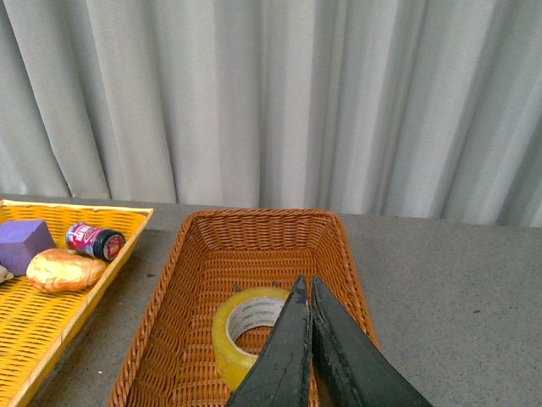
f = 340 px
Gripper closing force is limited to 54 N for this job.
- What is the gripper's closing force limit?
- 54 N
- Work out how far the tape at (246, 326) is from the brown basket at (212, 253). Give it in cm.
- They're about 17.2cm apart.
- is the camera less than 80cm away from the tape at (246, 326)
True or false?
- True
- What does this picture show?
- A dark gripper reaches over a brown basket holding a roll of yellowish tape, with a yellow basket of several items to the left on a gray surface and a pale curtain behind.
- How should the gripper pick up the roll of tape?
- Grip it gently across the ring's wall, with one finger inside the hole and one outside.
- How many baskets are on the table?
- Two
